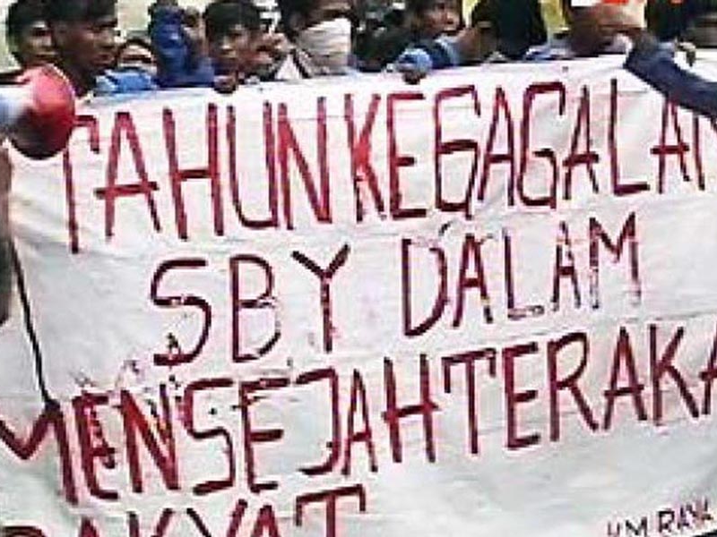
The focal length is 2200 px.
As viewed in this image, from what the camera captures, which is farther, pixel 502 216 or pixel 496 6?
pixel 496 6

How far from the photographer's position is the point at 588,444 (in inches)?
258

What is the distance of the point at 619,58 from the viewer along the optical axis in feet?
21.7

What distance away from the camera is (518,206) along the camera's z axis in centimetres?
639

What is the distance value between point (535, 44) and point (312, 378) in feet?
7.40

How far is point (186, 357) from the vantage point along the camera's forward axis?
18.9ft

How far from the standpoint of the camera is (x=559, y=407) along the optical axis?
648 centimetres

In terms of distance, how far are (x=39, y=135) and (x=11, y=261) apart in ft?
1.17

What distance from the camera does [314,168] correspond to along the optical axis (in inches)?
236

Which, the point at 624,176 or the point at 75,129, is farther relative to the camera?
the point at 624,176

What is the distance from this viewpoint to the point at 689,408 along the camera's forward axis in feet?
22.3

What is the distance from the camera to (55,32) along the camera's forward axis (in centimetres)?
621

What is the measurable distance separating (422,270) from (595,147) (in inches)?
28.7

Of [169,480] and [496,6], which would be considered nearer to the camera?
[169,480]

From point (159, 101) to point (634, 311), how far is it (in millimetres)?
1723

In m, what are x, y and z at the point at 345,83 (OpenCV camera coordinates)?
(-0.04, -0.51, 6.11)

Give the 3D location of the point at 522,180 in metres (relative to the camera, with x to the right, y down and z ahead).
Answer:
(0.48, -0.26, 6.41)

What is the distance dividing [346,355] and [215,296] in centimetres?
46

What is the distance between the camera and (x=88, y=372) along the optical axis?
18.4ft

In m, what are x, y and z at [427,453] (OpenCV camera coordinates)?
(0.19, 0.52, 6.21)

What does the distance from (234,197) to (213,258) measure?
0.18 m
